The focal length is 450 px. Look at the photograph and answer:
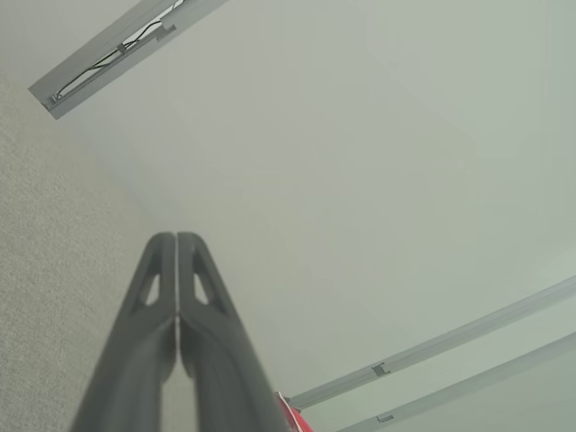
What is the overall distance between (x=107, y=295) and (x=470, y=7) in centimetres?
61.0

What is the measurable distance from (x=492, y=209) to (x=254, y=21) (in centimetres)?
51.6

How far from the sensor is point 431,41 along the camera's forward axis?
67.1 cm

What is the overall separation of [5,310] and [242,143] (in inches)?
20.75

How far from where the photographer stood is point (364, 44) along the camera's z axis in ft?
2.173

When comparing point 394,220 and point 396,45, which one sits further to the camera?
point 394,220

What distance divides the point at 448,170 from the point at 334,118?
0.214m

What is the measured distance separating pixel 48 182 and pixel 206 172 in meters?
0.409

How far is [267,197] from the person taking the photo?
768mm

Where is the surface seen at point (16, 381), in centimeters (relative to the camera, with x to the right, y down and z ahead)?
(-13.3, 8.3, 19.8)

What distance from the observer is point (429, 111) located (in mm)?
728

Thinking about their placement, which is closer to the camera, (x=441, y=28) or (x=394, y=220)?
(x=441, y=28)

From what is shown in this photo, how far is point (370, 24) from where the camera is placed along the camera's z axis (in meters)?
0.650

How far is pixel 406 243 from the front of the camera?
2.864ft

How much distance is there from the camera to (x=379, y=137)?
0.743m

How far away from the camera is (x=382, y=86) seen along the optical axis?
697 mm

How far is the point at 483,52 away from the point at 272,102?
301 millimetres

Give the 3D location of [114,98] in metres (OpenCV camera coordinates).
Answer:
(-0.255, -0.177, 0.627)

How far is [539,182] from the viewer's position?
0.833m

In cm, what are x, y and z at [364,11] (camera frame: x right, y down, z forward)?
(10.1, -27.9, 64.1)
